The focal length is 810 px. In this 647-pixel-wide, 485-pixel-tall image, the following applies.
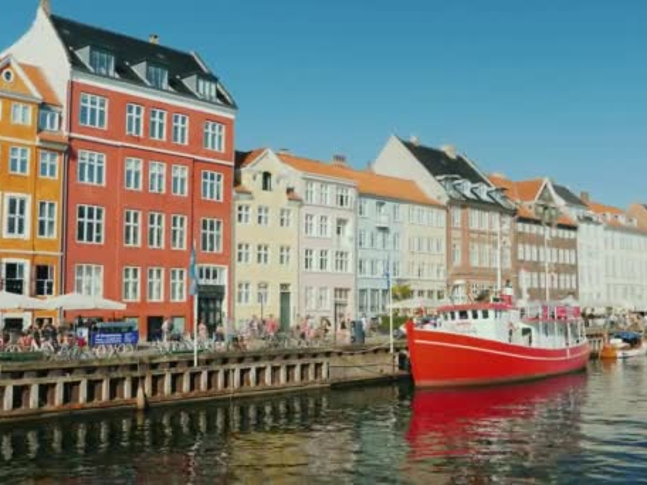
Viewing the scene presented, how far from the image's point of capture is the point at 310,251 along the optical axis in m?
62.0

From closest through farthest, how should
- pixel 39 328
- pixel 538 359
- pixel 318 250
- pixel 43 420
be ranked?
pixel 43 420, pixel 39 328, pixel 538 359, pixel 318 250

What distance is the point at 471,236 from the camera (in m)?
79.0

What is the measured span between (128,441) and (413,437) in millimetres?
10062

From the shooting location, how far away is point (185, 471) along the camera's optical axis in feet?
76.7

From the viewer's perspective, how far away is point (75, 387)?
3425 cm

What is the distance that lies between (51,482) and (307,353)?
23.1 metres

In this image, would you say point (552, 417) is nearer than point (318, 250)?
Yes

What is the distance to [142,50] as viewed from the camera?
5559 centimetres

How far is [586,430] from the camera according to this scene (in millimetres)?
30354

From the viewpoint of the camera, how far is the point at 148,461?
24760 millimetres

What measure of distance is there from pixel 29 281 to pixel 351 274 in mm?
27142

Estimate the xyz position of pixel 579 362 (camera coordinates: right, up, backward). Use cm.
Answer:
(1776, -832, -5544)

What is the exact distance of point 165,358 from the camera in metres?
37.2

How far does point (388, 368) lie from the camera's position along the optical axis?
47953 mm

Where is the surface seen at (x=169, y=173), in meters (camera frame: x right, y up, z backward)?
(-10.11, 4.53, -53.57)

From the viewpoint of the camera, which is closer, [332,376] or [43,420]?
[43,420]

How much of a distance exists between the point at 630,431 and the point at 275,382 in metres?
18.8

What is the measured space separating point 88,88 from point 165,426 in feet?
84.6

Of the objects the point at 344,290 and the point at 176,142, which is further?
the point at 344,290

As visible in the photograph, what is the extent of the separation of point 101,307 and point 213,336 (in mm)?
12726

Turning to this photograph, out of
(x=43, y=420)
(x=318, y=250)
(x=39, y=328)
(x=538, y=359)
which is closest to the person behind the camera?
(x=43, y=420)

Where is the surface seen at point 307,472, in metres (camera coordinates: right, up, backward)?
(-0.46, -6.62, -23.22)
